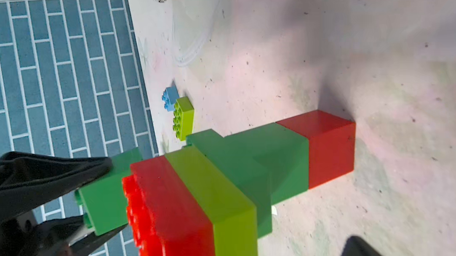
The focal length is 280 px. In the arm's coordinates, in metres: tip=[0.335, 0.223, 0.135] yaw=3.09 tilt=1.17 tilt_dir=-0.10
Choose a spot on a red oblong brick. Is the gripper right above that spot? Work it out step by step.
Red oblong brick: pixel (174, 228)
Going straight down, the gripper lands at: (437, 155)
Gap right in the picture ≈ -0.013 m
Gap up in the picture ≈ -0.002 m
Picture right, in the arm's axes = (cos(yaw), sin(yaw)) = (cos(3.09), sin(3.09)) = (-0.999, 0.052)
Picture up, in the arm's axes = (-sin(yaw), cos(yaw)) = (-0.052, -0.999)
Move = gap right × picture right + gap up × picture up = -0.013 × (-0.999, 0.052) + (-0.002) × (-0.052, -0.999) = (0.013, 0.001) m
New position = tip + move = (0.335, 0.223) + (0.013, 0.001) = (0.348, 0.224) m
Distance to move = √(0.013² + 0.001²) = 0.013 m
Lined up (within 0.02 m)? 0.013 < 0.02, so yes
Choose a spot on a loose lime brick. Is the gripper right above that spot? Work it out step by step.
Loose lime brick: pixel (183, 117)
Going straight down, the gripper lands at: (437, 155)
Gap right in the picture ≈ -0.317 m
Gap up in the picture ≈ -0.143 m (measured parallel to the ground, though from here the point appears above the landing spot)
Picture right, in the arm's axes = (cos(yaw), sin(yaw)) = (cos(3.09), sin(3.09)) = (-0.999, 0.052)
Picture up, in the arm's axes = (-sin(yaw), cos(yaw)) = (-0.052, -0.999)
Move = gap right × picture right + gap up × picture up = -0.317 × (-0.999, 0.052) + (-0.143) × (-0.052, -0.999) = (0.324, 0.126) m
New position = tip + move = (0.335, 0.223) + (0.324, 0.126) = (0.659, 0.349) m
Distance to move = √(0.324² + 0.126²) = 0.348 m
Lined up (within 0.02 m)? 0.348 ≥ 0.02, so no
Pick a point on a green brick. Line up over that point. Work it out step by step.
Green brick: pixel (104, 202)
Going straight down, the gripper lands at: (437, 155)
Gap right in the picture ≈ -0.079 m
Gap up in the picture ≈ -0.042 m
Picture right, in the arm's axes = (cos(yaw), sin(yaw)) = (cos(3.09), sin(3.09)) = (-0.999, 0.052)
Picture up, in the arm's axes = (-sin(yaw), cos(yaw)) = (-0.052, -0.999)
Move = gap right × picture right + gap up × picture up = -0.079 × (-0.999, 0.052) + (-0.042) × (-0.052, -0.999) = (0.081, 0.038) m
New position = tip + move = (0.335, 0.223) + (0.081, 0.038) = (0.416, 0.261) m
Distance to move = √(0.081² + 0.038²) = 0.089 m
Already lined up (within 0.02 m)? 0.089 ≥ 0.02, so no
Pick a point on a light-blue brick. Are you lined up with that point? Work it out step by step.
Light-blue brick: pixel (169, 97)
Going straight down, the gripper lands at: (437, 155)
Gap right in the picture ≈ -0.388 m
Gap up in the picture ≈ -0.141 m (measured parallel to the ground, though from here the point appears above the landing spot)
Picture right, in the arm's axes = (cos(yaw), sin(yaw)) = (cos(3.09), sin(3.09)) = (-0.999, 0.052)
Picture up, in the arm's axes = (-sin(yaw), cos(yaw)) = (-0.052, -0.999)
Move = gap right × picture right + gap up × picture up = -0.388 × (-0.999, 0.052) + (-0.141) × (-0.052, -0.999) = (0.395, 0.121) m
New position = tip + move = (0.335, 0.223) + (0.395, 0.121) = (0.730, 0.344) m
Distance to move = √(0.395² + 0.121²) = 0.413 m
Lined up (within 0.02 m)? 0.413 ≥ 0.02, so no
